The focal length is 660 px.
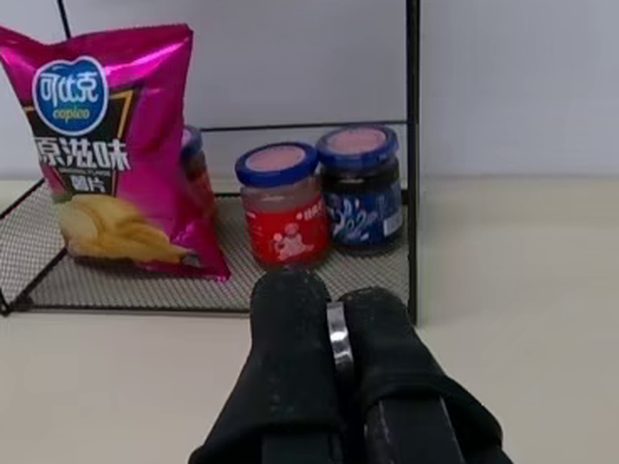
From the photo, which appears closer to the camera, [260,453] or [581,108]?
[260,453]

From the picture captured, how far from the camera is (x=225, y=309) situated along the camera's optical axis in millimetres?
444

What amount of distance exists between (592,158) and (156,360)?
1.282 ft

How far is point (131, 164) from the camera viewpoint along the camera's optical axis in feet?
1.37

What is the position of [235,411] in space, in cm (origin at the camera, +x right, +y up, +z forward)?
(-0.8, -1.9, 6.9)

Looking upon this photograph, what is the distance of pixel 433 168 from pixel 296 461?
1.803 feet

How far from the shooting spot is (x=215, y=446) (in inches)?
2.53

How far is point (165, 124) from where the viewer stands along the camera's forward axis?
42.0 cm

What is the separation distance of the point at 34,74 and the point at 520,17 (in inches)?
14.06

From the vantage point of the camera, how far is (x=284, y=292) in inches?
3.68

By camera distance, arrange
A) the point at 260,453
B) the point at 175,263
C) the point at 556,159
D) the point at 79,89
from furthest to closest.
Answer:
the point at 556,159, the point at 175,263, the point at 79,89, the point at 260,453

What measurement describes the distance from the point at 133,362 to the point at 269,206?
0.450ft

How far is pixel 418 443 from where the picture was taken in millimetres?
63

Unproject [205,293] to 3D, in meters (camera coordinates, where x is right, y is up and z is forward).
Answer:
(-0.074, -0.044, 0.466)

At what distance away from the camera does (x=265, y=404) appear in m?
0.07

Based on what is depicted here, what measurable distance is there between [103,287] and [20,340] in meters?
0.07

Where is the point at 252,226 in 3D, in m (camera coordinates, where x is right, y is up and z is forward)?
(-0.040, 0.003, 0.468)

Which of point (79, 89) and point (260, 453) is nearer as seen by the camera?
point (260, 453)

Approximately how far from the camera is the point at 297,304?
9.0 centimetres

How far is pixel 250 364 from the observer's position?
0.08m

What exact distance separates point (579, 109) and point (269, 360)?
534 millimetres

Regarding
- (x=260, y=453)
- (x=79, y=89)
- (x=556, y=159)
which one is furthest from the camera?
(x=556, y=159)

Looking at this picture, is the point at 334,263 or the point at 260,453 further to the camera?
the point at 334,263
